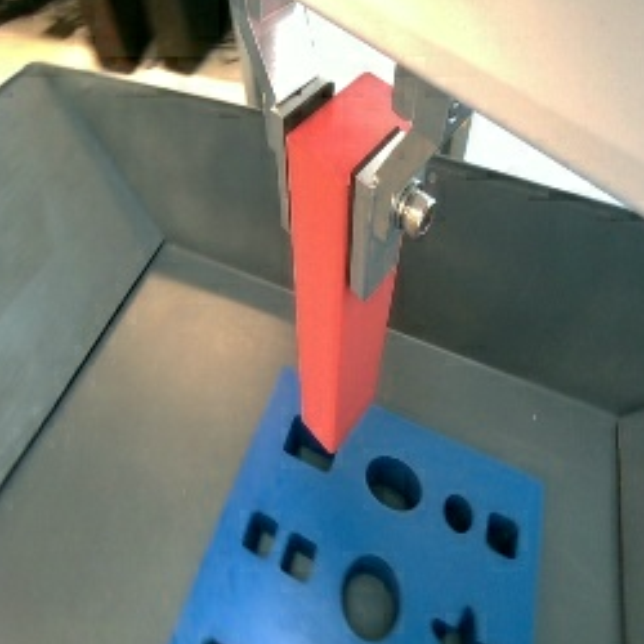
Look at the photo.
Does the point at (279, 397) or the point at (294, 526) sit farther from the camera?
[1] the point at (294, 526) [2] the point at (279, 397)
[2] the point at (279, 397)
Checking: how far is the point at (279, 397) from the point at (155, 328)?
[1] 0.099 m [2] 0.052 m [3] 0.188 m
[3] 0.188 m
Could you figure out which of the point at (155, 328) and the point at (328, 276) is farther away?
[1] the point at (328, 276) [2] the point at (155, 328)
[2] the point at (155, 328)
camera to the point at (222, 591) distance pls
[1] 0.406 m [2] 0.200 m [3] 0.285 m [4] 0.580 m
[3] 0.285 m
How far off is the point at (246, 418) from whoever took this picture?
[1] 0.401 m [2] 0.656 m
[1] 0.401 m
